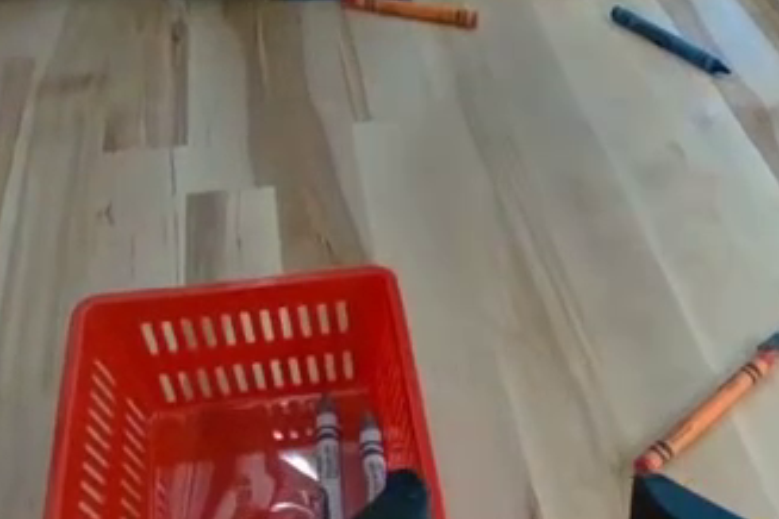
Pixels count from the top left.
Q: Compared to the orange crayon at column 753, row 372, is the red basket at column 203, row 365 more to the left or to the right in this photo?
a: left
b: right
A: a
Q: Does 10 centimeters of forward motion overshoot the red basket at column 203, row 365, in terms of where the gripper's fingertips end up?
a: No
b: Yes
A: a
